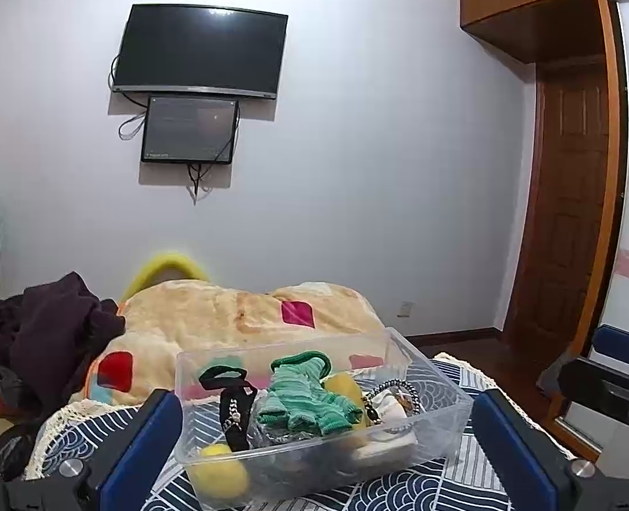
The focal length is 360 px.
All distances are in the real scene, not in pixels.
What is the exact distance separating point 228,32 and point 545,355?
2578 millimetres

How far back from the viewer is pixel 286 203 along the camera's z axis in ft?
5.544

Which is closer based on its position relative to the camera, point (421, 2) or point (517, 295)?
point (421, 2)

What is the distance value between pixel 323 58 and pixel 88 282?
1550mm

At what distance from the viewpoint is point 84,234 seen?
1.384m

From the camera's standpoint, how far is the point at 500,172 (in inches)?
83.25

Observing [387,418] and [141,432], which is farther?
[387,418]

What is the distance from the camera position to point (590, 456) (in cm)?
94.8

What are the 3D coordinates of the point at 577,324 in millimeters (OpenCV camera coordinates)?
(1589, 374, 1701)

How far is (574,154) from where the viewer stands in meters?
1.748

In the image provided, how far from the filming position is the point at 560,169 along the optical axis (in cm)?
186.5

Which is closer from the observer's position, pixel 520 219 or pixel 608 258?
pixel 608 258

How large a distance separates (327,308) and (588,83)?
221.1cm

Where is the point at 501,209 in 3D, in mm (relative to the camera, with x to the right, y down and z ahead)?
(1260, -340, 2178)

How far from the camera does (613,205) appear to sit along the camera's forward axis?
3.278 ft

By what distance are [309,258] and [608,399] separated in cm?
170.0

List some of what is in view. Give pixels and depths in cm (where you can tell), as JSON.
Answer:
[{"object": "black strap", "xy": [232, 410], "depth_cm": 27.4}, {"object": "beaded bracelet", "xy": [389, 390]}, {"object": "clear plastic bin", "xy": [420, 427]}, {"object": "yellow soft ball", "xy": [217, 473], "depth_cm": 22.2}, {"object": "beige blanket", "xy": [234, 317], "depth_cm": 82.7}]

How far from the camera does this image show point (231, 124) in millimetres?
1450
